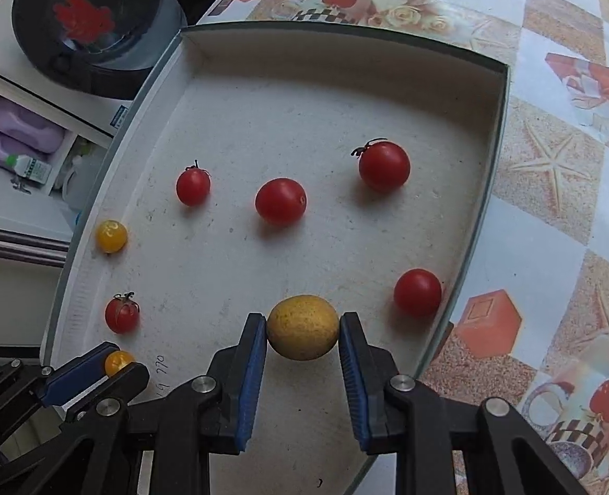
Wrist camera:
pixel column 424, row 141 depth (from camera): 14 cm
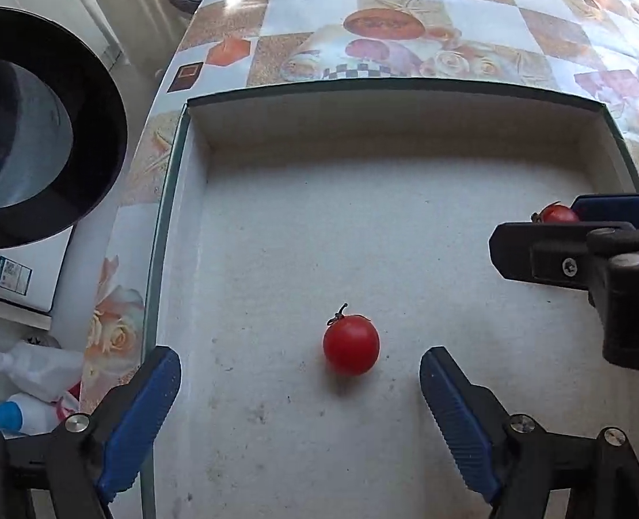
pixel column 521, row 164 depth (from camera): 15 cm
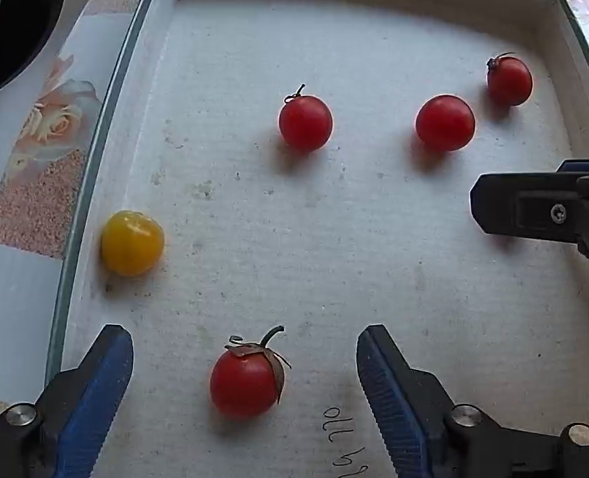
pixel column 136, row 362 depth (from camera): 13 cm
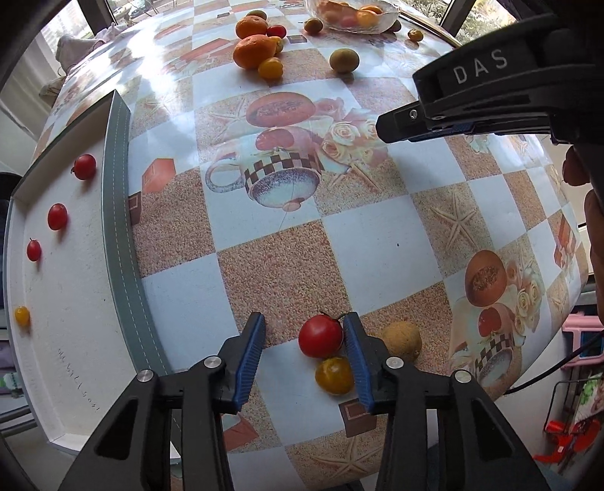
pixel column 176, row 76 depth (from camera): 16 cm
